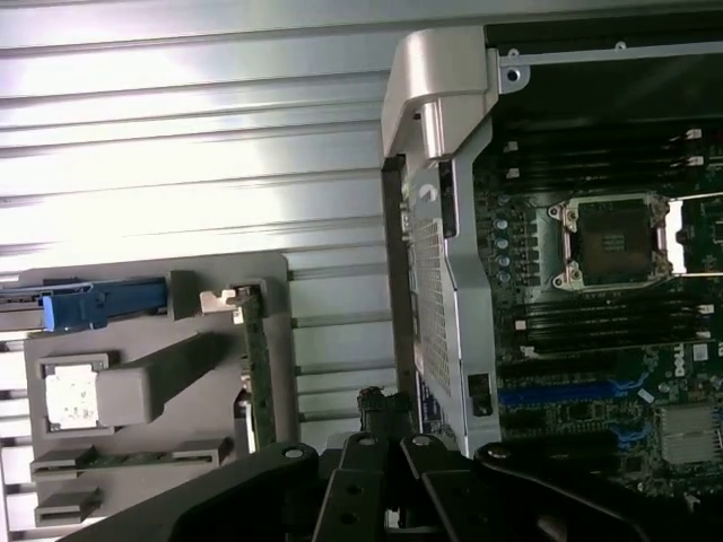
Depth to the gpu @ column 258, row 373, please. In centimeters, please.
About 29.6 centimeters.
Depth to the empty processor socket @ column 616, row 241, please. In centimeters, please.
About 35.2 centimeters.
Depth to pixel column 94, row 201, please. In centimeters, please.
About 36.5 centimeters.
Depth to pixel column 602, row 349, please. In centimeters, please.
About 35.2 centimeters.
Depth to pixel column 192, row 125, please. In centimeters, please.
About 36.3 centimeters.
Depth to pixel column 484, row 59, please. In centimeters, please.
About 19.9 centimeters.
